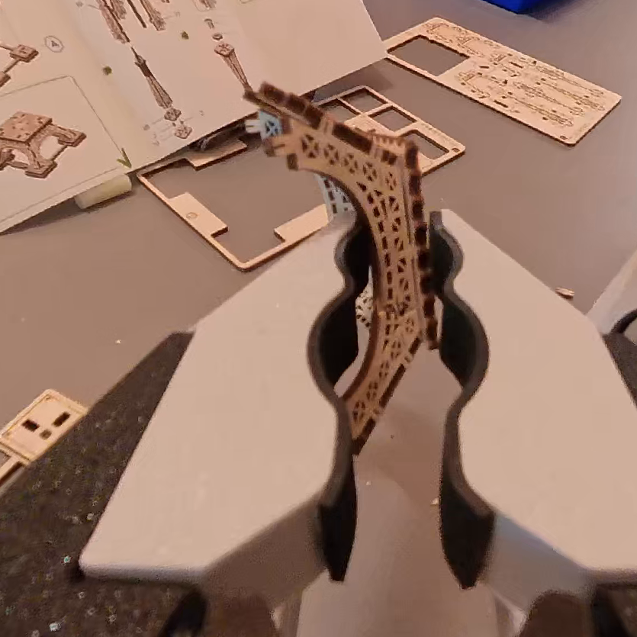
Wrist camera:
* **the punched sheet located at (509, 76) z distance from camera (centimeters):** 42.2
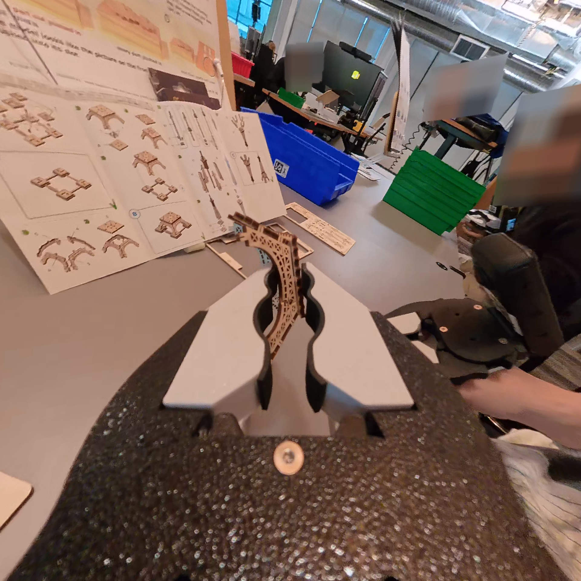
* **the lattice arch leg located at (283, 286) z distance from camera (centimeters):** 12.7
